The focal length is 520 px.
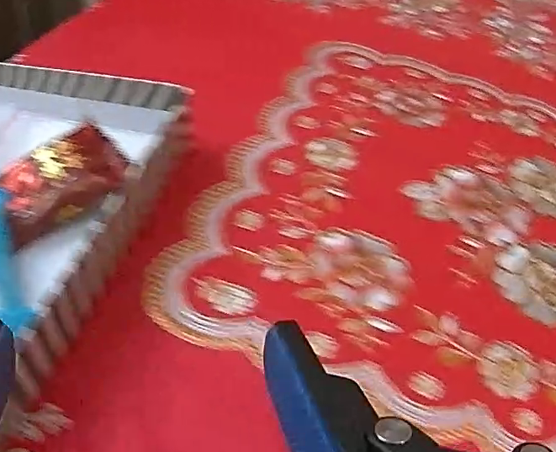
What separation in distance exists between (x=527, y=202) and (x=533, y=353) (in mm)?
101

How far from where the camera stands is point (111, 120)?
0.945 feet

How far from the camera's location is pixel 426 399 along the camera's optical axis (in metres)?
0.201

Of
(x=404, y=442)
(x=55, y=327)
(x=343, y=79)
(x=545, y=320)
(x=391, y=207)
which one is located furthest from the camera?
(x=343, y=79)

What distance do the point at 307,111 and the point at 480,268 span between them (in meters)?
0.147

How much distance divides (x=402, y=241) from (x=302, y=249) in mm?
52

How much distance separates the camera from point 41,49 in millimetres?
369

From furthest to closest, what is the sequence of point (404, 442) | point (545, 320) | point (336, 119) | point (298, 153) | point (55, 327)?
point (336, 119), point (298, 153), point (545, 320), point (55, 327), point (404, 442)

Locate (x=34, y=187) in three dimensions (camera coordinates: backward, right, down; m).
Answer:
(-0.229, -0.117, -0.018)

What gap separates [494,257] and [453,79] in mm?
170

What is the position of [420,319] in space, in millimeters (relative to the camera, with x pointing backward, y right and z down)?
(-227, 66, 42)

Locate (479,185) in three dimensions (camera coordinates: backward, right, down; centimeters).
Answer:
(-29.0, 12.0, -2.1)

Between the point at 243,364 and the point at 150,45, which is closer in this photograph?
the point at 243,364

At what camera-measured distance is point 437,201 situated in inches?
10.95

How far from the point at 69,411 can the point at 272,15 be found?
0.356 m

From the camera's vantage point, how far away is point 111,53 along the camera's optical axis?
36.6cm

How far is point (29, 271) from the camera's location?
222mm

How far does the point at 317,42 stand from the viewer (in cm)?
39.2

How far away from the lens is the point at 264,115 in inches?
12.57

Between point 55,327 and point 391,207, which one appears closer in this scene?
point 55,327

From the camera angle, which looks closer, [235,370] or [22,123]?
[235,370]

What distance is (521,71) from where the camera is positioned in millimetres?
391

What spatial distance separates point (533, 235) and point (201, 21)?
12.08 inches
